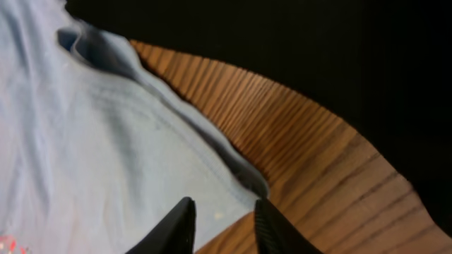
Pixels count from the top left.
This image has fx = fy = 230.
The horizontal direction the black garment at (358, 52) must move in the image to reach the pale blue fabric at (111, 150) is left.
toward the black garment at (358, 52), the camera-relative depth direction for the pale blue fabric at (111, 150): closer
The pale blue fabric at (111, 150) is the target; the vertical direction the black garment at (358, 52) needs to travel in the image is down.
